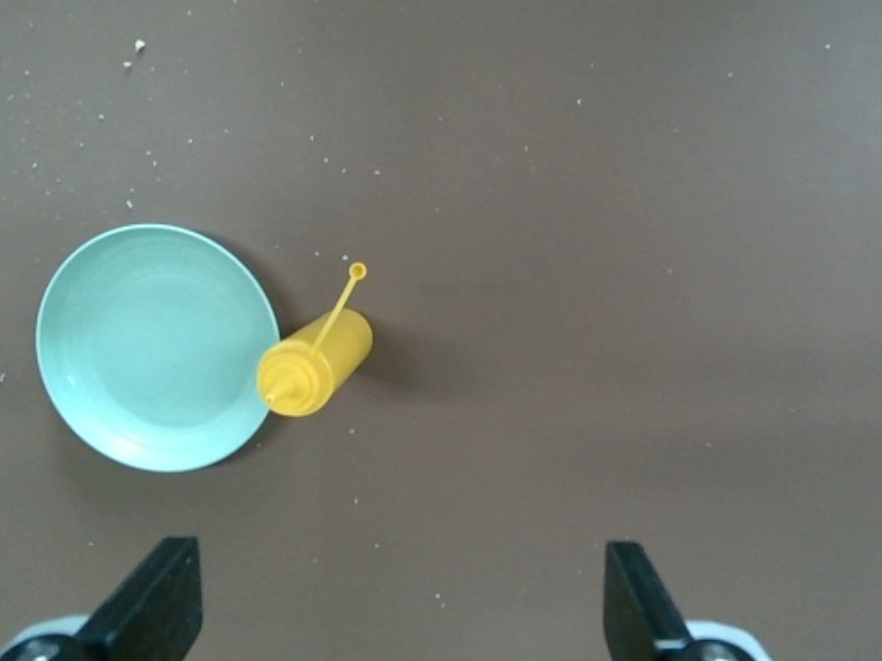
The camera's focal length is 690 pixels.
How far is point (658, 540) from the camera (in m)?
0.565
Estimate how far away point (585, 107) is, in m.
0.522
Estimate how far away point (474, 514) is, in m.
0.571
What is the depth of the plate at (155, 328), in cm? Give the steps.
Physical size: about 19.7 cm
Edges: (135, 466), (175, 227)
Size in pixels = sqrt((175 - 135)^2 + (466 - 227)^2) = 242 px
Distance from the camera = focal length * physical size / size in pixels = 690 * 19.7 / 242 = 56.2 cm
